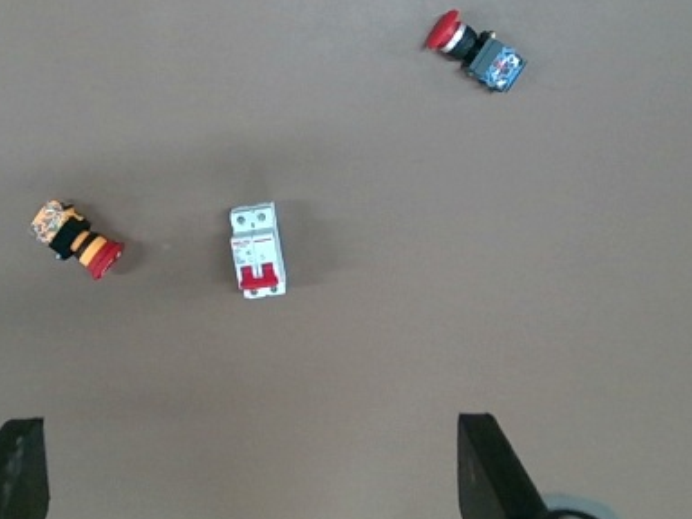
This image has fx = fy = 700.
Longest visible extent of the white circuit breaker, in meters?
0.076 m

How much jaw opening does the white circuit breaker require, in meters?
0.039 m

How far back from the lens is the white circuit breaker, in meters?
0.575 m

